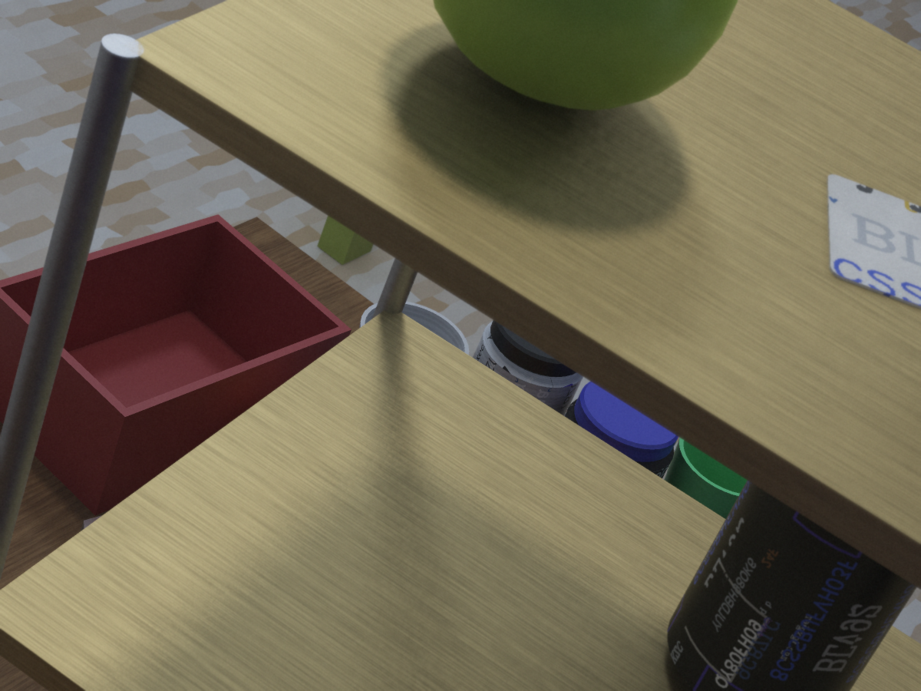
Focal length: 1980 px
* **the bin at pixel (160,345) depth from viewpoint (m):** 1.39
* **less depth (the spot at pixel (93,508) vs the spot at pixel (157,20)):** spot at pixel (93,508)
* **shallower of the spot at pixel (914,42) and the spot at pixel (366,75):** spot at pixel (366,75)
